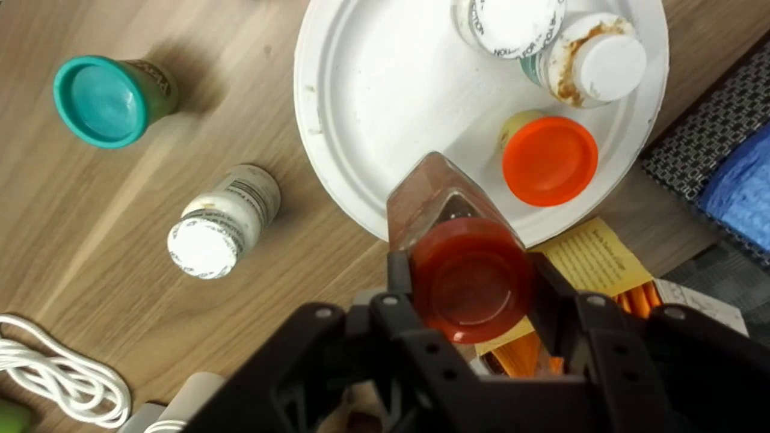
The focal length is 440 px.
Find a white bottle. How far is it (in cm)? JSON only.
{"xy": [228, 215], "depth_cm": 25.1}
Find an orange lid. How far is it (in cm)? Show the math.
Location: (551, 152)
Opposite edges: (511, 190), (588, 132)
Apparent span = √((588 - 511)² + (190 - 132)²) = 96 px
Physical span ≈ 4.9 cm
Depth = focal length · physical span / apparent span = 440 · 4.9 / 96 = 22.5 cm
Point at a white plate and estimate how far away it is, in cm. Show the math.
Location: (402, 95)
Opposite edges: (298, 122), (653, 122)
Apparent span = 653 - 298 = 355 px
Physical span ≈ 21.5 cm
Depth = focal length · physical span / apparent span = 440 · 21.5 / 355 = 26.6 cm
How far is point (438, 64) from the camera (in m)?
0.27
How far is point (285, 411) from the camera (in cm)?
8.9
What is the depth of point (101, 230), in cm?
34.3
